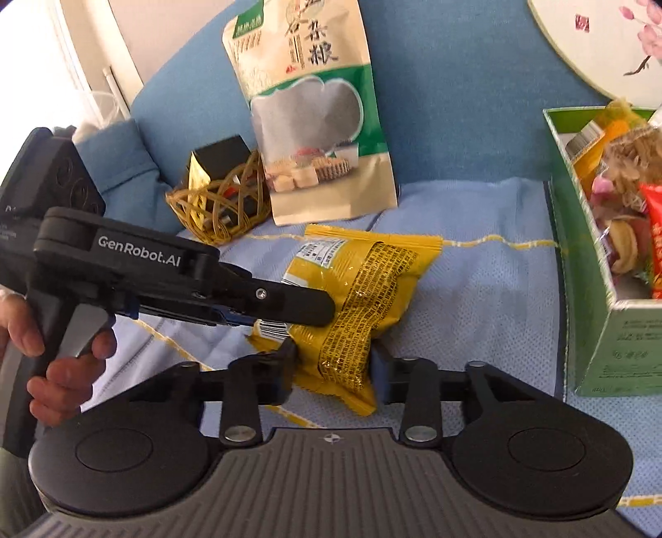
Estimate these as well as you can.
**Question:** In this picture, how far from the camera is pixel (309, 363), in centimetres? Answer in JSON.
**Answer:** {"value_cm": 13.0}

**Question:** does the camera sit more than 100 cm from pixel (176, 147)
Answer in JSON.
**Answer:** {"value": false}

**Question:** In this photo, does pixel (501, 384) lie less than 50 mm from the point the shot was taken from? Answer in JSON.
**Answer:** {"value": false}

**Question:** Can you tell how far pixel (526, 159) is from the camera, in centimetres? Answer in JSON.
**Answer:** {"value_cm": 23.7}

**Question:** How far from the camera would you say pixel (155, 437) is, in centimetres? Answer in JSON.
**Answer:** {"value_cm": 4.9}

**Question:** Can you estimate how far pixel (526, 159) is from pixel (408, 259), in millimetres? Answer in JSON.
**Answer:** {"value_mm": 203}

